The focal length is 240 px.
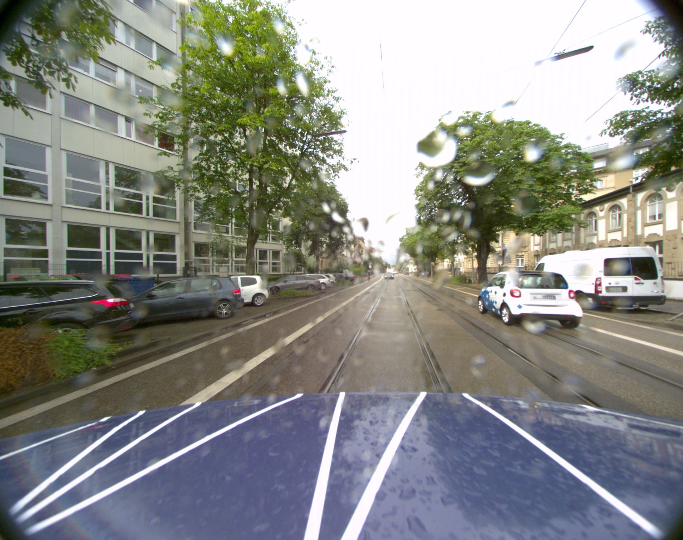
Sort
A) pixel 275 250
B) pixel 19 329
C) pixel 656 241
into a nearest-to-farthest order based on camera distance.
pixel 19 329, pixel 656 241, pixel 275 250

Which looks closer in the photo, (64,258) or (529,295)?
(529,295)

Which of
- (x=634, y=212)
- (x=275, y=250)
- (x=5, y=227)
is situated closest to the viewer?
(x=5, y=227)

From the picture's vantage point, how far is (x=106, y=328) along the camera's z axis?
4999 mm

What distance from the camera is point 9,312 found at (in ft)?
17.1

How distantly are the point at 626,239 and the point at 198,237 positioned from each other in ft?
117

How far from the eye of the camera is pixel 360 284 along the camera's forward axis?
29.8 metres

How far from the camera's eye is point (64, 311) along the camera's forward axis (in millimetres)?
4679

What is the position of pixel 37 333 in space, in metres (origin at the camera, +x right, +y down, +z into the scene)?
(-5.55, 1.11, 4.37)

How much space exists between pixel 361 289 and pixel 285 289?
730cm

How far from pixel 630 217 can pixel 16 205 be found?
38953 millimetres

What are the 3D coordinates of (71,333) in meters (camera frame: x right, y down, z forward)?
(-5.31, 1.20, 4.70)

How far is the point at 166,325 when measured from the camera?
8090 mm

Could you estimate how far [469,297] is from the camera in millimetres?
14909

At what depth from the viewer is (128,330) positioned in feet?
17.6

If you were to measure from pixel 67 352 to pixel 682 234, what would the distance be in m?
29.6

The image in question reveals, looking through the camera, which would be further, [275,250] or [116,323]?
[275,250]

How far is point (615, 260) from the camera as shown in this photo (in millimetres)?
8882

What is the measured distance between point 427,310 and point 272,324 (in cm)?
621

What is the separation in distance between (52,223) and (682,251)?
37.3 meters

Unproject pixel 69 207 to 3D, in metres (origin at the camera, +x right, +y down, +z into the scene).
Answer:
(-14.33, -3.41, 12.56)

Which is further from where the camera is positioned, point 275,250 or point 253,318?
point 275,250

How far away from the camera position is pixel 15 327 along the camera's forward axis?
429 cm
